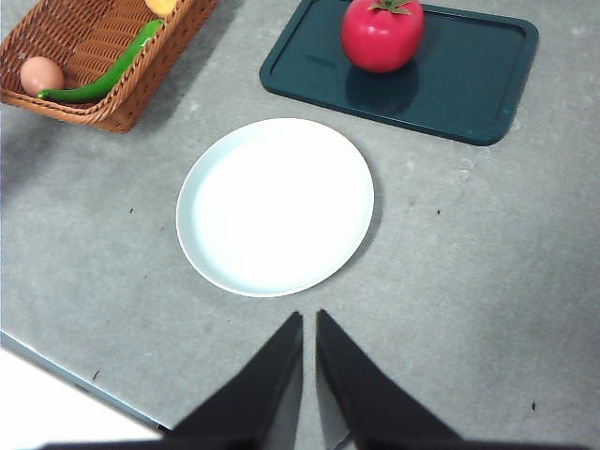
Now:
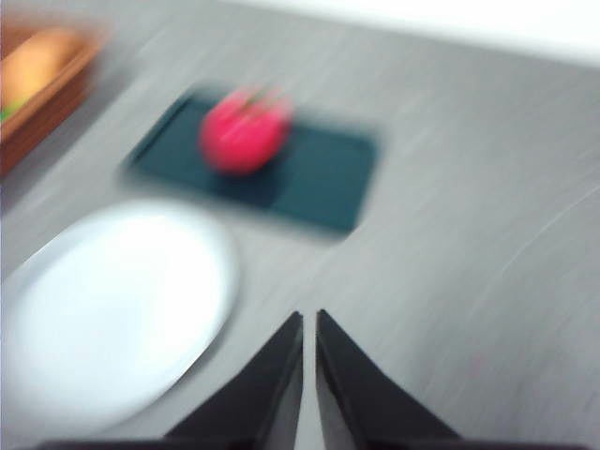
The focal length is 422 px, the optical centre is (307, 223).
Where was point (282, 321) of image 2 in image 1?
[423, 230]
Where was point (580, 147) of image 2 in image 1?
out of view
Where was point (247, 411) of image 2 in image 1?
on the gripper
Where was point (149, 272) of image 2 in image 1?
[293, 180]
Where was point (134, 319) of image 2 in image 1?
[284, 222]
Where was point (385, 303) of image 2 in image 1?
[536, 216]
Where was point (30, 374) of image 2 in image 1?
[204, 266]
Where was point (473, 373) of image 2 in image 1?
out of view
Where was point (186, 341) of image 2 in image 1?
[332, 245]
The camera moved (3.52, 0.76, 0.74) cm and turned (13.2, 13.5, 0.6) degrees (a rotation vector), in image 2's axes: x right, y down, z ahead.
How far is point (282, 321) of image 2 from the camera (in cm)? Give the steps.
Match in image 1: (423, 230)
Lens distortion: small
Without the rotation = (423, 230) rotated by (-13.2, -13.5, -0.6) degrees = (323, 327)
Shift in x = 323 − 282 = 41 px
Pixels from centre = 323 − 307 = 16 px
Depth = (focal length × move right − pixels from centre × move ahead) ÷ shift = (422 × 3.52 − 16 × 0.74) ÷ 41 = (1485.44 − 11.84) ÷ 41 = 1473.6 ÷ 41 = 35.9 cm
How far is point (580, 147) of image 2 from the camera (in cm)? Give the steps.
Match in image 1: out of view, so can't triangulate
Depth ≈ 52.7 cm
